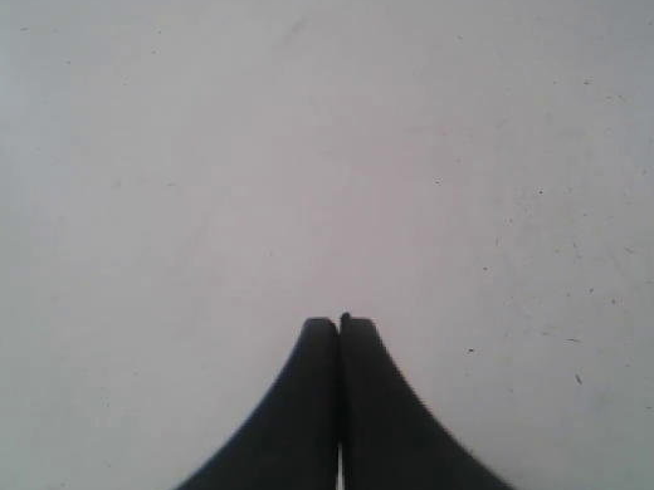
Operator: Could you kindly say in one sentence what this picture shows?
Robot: The picture shows a dark gripper at the bottom edge in front of an otherwise empty, pale surface dotted with small dark specks.
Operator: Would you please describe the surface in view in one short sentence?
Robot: It is a plain, pale, whitish surface with scattered small dark specks and marks.
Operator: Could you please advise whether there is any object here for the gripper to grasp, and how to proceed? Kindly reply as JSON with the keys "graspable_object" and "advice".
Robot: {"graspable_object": null, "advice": "No distinct object is in view to grasp, so keep the gripper clear and move the camera to look elsewhere."}
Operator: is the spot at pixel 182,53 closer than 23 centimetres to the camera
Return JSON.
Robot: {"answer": false}
